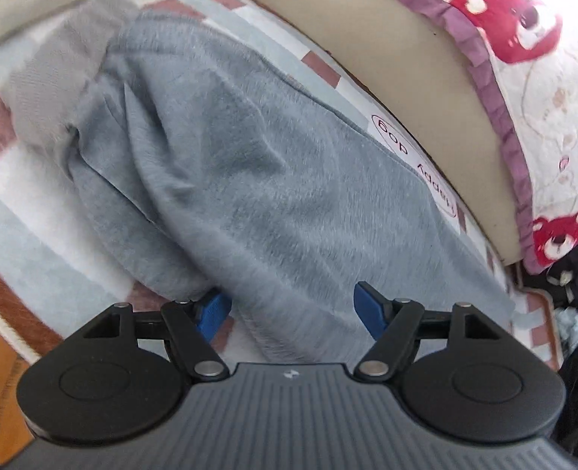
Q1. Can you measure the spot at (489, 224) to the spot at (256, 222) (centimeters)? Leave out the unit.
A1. 63.5

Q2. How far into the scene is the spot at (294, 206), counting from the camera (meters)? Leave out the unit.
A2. 0.202

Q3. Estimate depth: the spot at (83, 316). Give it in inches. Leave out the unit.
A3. 4.4

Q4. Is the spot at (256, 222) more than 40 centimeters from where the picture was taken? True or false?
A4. false

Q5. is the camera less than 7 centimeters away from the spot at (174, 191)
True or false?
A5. false

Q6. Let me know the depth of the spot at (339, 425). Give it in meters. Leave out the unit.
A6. 0.045

